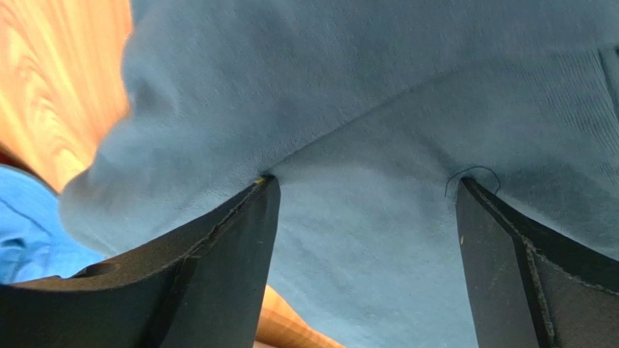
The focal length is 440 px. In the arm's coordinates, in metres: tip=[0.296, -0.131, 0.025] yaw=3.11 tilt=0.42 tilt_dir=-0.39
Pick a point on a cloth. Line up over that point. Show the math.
Cloth: at (401, 37)
Spot straight below the gripper: (375, 176)
Offset right in the image: about 0.006 m
Offset up in the image: about 0.054 m
Image right, in the arm's axes = (cos(yaw), sin(yaw)) = (cos(3.11), sin(3.11)) = (-1.000, 0.032)
Image up, in the arm's axes = (-sin(yaw), cos(yaw)) = (-0.032, -1.000)
Move = offset right * image right + offset up * image up = 0.006 * (-1.000, 0.032) + 0.054 * (-0.032, -1.000) = (-0.008, -0.054) m
Target = tip + move = (0.296, -0.131) + (-0.008, -0.054) = (0.288, -0.185) m
Length of the move = sqrt((-0.008)^2 + (-0.054)^2) = 0.055 m
Lined up before the move (within 0.02 m)? 0.055 >= 0.02, so no
